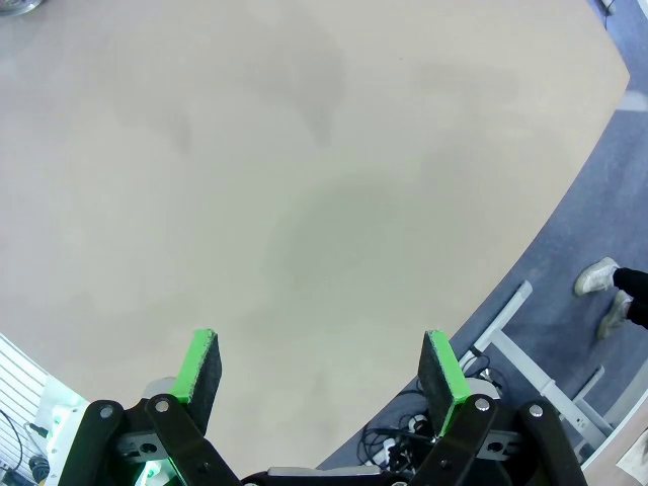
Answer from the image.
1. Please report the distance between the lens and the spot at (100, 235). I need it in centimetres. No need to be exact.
approx. 24 cm
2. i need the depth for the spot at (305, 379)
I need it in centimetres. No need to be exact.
approx. 31 cm
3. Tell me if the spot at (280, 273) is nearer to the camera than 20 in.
yes
